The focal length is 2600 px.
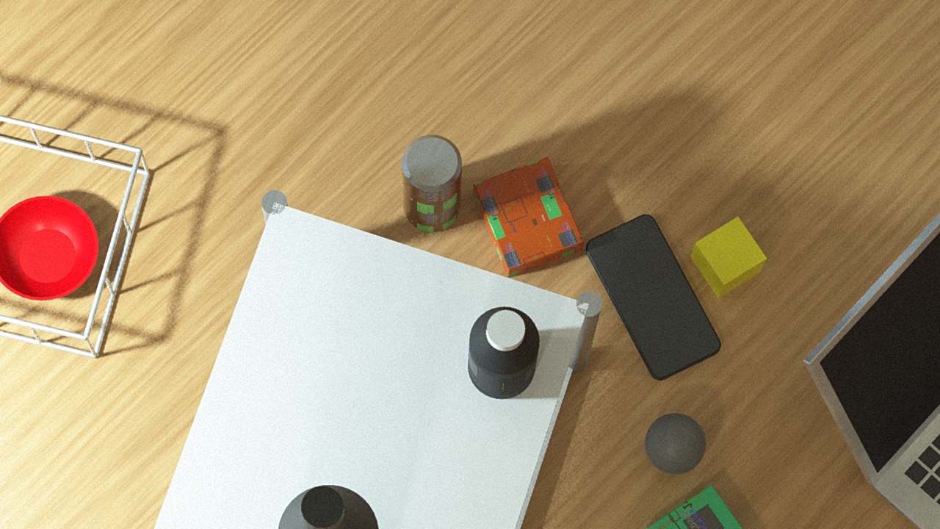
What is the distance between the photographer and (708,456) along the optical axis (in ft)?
7.738

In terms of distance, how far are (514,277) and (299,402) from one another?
321 mm

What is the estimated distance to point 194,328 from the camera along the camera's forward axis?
238.3 centimetres

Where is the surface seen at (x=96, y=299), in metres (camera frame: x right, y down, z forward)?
(-0.332, 0.031, 2.314)

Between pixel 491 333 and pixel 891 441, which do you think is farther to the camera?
pixel 891 441

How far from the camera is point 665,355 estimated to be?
2.375m

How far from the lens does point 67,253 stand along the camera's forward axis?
7.863 feet

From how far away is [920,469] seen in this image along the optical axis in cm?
234.5

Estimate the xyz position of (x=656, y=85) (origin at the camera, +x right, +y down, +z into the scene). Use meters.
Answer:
(0.176, -0.169, 2.454)

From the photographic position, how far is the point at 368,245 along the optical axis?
2.195 metres

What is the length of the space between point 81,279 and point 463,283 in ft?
1.279

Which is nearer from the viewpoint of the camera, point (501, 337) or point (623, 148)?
point (501, 337)

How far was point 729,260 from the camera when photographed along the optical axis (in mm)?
2360

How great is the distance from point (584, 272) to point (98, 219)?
0.453 metres

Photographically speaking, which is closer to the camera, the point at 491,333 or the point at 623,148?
the point at 491,333

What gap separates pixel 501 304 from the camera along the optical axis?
7.162 ft

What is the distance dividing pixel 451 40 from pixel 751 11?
288 millimetres
